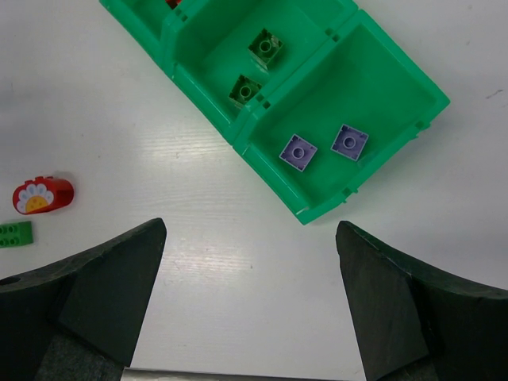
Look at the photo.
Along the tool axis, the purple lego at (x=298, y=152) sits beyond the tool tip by 17.7 centimetres.
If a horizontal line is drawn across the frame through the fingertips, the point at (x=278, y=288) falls below it.
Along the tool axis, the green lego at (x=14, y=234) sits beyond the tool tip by 13.1 centimetres.
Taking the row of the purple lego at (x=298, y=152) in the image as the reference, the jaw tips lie below it.
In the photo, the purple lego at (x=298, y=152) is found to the right of the gripper.
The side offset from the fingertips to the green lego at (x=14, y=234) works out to 32.1 centimetres left.
